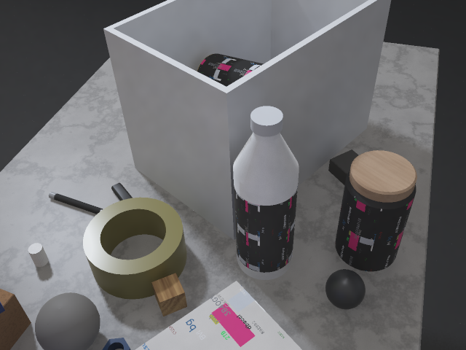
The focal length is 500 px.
Which is nearest the camera out of the ball at (67, 323) and point (80, 182)?
Answer: The ball at (67, 323).
Does the gap between the lens and the jar at (375, 209) exceed 100 cm? (yes/no)
Answer: No.
Would point (384, 263) be farther from the viewpoint than the pen at (74, 203)? (yes/no)
Answer: No.
How far is point (80, 182) from point (82, 229)? I need it in cm.
Answer: Approximately 9.0 cm.
